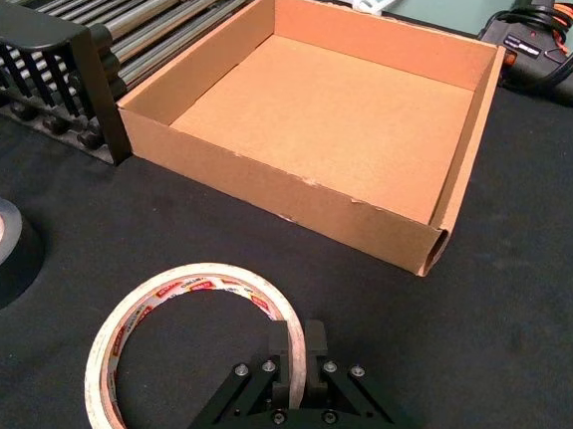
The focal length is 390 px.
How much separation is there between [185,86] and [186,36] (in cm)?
3.4

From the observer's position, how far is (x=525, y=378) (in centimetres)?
17.5

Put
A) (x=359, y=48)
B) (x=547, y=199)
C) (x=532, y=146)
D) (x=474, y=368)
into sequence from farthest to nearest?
(x=359, y=48)
(x=532, y=146)
(x=547, y=199)
(x=474, y=368)

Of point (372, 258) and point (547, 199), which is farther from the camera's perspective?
point (547, 199)

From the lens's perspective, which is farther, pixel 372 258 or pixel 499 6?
pixel 499 6

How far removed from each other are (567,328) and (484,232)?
0.063m

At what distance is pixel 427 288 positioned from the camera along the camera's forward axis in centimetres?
20.3

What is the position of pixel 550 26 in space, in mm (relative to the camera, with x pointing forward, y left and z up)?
(297, -201, 143)

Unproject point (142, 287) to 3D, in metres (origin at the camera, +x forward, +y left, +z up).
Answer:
(0.188, 0.070, -0.035)

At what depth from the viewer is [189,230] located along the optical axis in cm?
22.2

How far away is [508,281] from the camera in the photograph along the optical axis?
0.680 ft

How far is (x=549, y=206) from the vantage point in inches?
9.54

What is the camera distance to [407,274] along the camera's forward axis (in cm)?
20.8

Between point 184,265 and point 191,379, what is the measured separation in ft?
0.195

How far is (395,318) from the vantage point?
0.192 metres

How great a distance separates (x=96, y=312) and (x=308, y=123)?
185 millimetres

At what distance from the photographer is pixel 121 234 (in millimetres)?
219

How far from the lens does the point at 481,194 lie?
247mm

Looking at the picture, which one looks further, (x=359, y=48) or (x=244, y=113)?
(x=359, y=48)

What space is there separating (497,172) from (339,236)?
0.415 ft

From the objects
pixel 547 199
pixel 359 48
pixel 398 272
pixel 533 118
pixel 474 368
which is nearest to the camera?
pixel 474 368

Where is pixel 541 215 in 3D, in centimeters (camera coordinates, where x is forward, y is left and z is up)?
(23.7, -15.4, -0.1)

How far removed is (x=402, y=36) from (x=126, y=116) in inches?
8.96
